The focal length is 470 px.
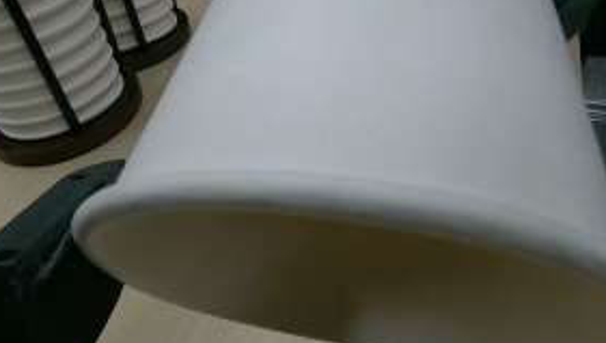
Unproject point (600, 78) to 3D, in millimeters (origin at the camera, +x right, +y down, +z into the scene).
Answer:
(850, -266, 1345)

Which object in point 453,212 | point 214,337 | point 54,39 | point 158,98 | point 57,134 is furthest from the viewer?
point 158,98

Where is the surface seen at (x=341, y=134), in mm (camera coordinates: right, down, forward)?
(4, -3, 44)

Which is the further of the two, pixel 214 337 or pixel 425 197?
pixel 214 337

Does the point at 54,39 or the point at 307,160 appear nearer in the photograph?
the point at 307,160

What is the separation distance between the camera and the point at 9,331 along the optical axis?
6.4 cm

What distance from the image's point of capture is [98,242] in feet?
0.21

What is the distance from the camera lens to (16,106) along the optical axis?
0.27 m

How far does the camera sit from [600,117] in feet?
4.13

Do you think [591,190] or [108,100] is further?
[108,100]

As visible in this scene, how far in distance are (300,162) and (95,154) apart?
0.28 metres

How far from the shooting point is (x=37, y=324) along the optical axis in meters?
0.07

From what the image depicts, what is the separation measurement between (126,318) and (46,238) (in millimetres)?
151

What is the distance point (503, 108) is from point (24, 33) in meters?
0.26

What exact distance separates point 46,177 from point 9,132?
3.9cm

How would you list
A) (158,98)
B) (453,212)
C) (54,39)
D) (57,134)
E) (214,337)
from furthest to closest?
(158,98) → (57,134) → (54,39) → (214,337) → (453,212)

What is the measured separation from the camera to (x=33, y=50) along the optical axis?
24.3 centimetres

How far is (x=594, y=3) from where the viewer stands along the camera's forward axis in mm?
87

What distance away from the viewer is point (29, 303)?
2.49 inches

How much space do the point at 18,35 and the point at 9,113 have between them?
2.11 inches

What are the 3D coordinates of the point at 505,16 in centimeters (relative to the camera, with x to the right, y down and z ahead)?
(2.7, -2.0, 6.1)

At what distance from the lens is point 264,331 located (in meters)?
0.19
